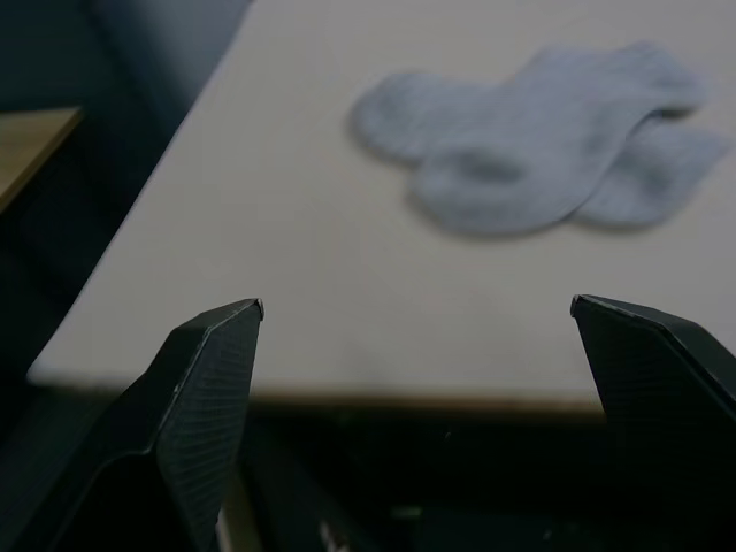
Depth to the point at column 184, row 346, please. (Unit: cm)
7.2 centimeters
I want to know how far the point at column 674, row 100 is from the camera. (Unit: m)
0.267 meters
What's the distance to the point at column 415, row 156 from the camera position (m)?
0.265 meters
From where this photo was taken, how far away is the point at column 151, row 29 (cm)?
82.9 centimeters
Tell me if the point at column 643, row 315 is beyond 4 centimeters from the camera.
yes
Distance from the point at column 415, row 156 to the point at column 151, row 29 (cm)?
80.8 centimeters
